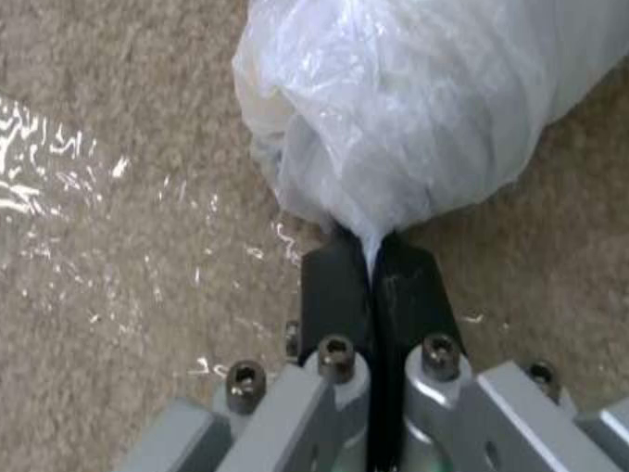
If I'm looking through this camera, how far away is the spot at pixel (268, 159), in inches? About 5.9 in from the camera.
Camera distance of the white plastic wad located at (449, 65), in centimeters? Somewhere near 10.8 cm.
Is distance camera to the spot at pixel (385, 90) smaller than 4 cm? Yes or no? No
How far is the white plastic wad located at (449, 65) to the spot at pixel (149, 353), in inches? I get 5.2 in.
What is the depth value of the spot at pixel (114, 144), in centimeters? The camera is 18.2 cm from the spot at pixel (114, 144).
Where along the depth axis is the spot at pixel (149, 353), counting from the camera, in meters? About 0.173 m.
